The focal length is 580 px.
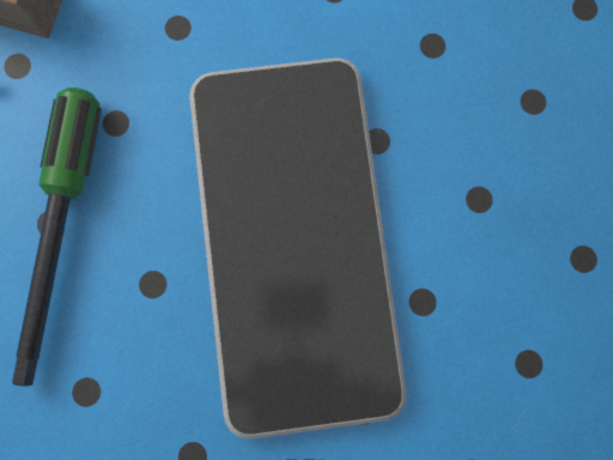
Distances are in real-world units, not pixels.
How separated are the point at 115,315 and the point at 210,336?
0.038 meters

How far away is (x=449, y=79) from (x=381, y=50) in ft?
0.102

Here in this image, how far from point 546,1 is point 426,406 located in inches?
6.99

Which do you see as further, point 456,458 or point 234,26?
point 234,26

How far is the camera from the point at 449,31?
0.814ft

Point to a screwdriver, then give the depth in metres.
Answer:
(60, 187), 0.220 metres

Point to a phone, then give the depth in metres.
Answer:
[295,249], 0.227 metres

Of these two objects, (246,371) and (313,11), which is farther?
(313,11)

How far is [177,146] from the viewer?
0.240m

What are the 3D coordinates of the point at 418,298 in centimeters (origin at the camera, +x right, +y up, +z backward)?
(4.5, -2.8, -23.4)

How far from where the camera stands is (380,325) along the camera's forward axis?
22.4 cm

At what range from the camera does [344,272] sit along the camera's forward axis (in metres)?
0.226

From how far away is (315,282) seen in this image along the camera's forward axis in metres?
0.225

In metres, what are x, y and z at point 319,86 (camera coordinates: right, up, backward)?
(0.005, 0.058, -0.235)

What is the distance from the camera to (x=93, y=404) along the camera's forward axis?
8.91 inches

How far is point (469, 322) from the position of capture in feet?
0.764

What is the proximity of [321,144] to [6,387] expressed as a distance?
0.509 feet

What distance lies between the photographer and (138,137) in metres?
0.240
